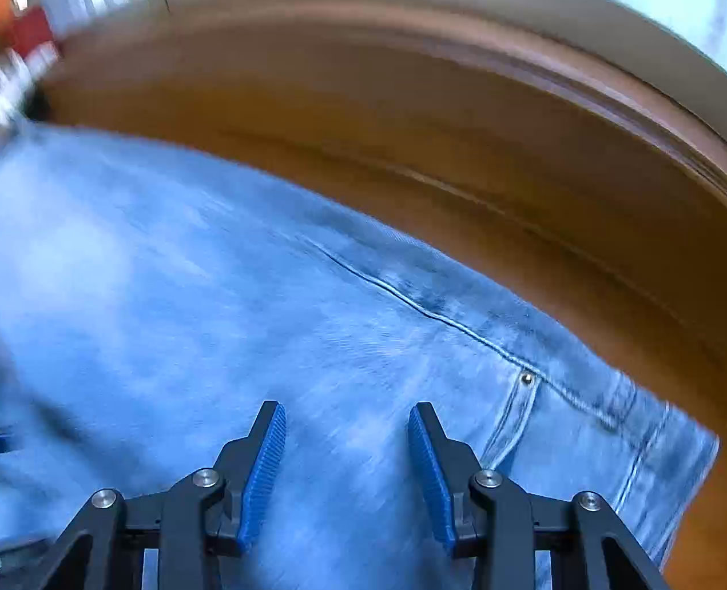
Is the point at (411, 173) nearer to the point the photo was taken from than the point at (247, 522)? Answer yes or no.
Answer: no
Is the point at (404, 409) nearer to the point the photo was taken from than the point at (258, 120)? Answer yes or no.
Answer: yes
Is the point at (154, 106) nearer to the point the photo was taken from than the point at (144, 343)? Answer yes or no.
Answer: no
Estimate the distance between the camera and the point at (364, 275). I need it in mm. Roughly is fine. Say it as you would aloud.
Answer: one hundred seventy-two millimetres
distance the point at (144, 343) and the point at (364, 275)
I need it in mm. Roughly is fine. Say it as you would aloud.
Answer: one hundred eleven millimetres
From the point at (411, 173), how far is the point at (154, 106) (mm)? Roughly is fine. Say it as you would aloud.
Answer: two hundred eighty-six millimetres
